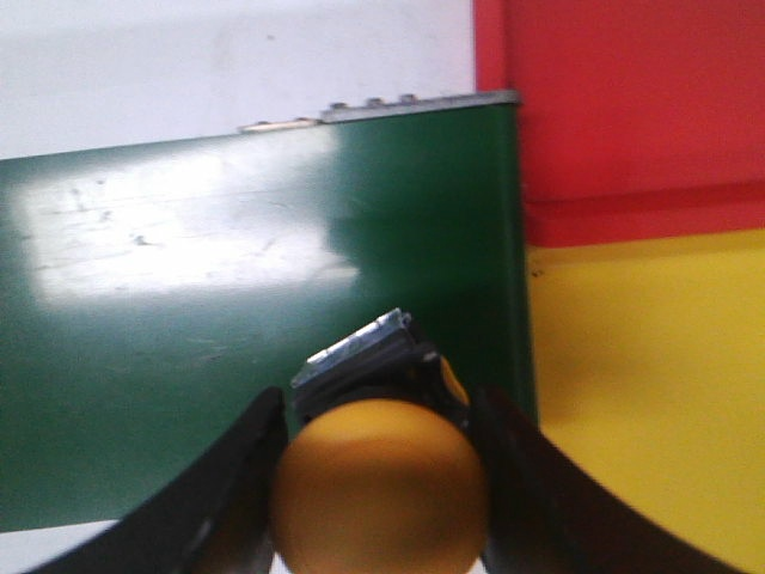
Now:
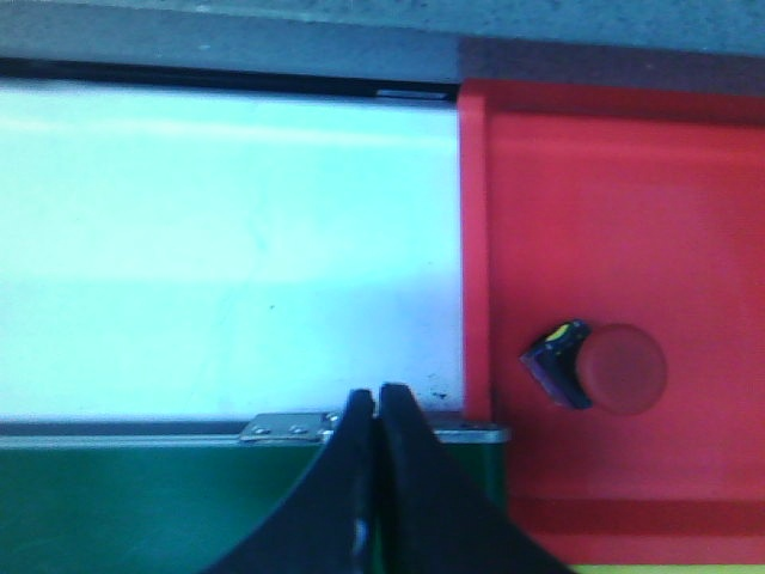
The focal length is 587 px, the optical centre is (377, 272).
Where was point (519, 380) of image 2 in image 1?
[537, 84]
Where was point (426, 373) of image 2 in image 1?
[438, 89]
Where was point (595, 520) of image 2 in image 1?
[622, 205]
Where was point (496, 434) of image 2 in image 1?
[507, 93]
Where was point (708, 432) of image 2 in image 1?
[743, 116]
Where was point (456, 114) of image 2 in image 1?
out of view
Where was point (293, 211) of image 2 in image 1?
out of view
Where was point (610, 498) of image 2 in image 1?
[638, 191]
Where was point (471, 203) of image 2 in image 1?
out of view
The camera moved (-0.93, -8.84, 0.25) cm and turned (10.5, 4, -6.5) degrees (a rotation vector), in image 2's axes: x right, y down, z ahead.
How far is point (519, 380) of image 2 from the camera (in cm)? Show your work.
In image 1: (537, 84)
Lens distortion: small
With the camera's turn undone = (537, 84) rotated by (-10.5, -4, 6.5) degrees = (502, 215)
Shift in y = 215 - 380 = -165 px
Pixels from centre = 215 - 272 = -57 px
Depth = (focal length · move down - pixels from centre · move ahead) / shift = (587 · (-8.84) - (-57) · 0.25) / (-165) = (-5189.08 - (-14.25)) / (-165) = -5174.83 / (-165) = 31.4 cm
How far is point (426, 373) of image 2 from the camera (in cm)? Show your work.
In image 1: (438, 89)
Lens distortion: small
With the camera's turn undone = (438, 89) rotated by (-10.5, -4, 6.5) degrees = (409, 208)
Shift in y = 208 - 373 = -165 px
Pixels from centre = 208 - 272 = -64 px
Depth = (focal length · move down - pixels from centre · move ahead) / shift = (587 · (-8.84) - (-64) · 0.25) / (-165) = (-5189.08 - (-16)) / (-165) = -5173.08 / (-165) = 31.4 cm
